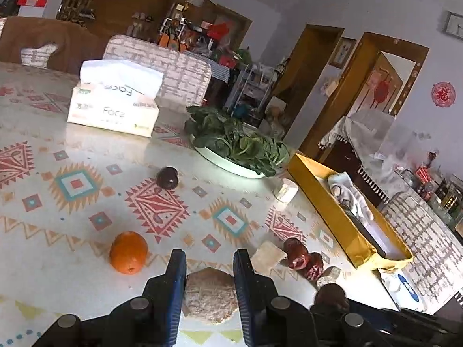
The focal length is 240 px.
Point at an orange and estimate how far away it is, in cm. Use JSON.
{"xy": [128, 251], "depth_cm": 15.8}
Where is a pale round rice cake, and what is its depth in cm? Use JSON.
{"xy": [210, 296], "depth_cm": 10.8}
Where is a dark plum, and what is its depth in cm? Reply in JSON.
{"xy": [167, 178], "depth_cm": 27.0}
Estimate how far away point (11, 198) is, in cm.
16.6
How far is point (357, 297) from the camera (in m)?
0.26
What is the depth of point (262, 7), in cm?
348.1
